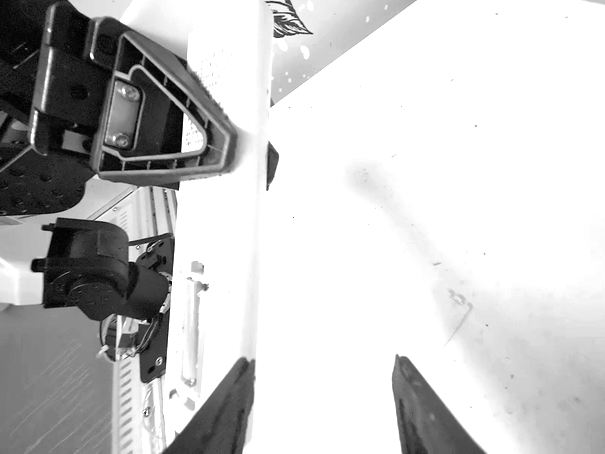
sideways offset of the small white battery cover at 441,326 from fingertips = Right by 118 mm.
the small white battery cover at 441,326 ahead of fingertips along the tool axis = 116 mm.
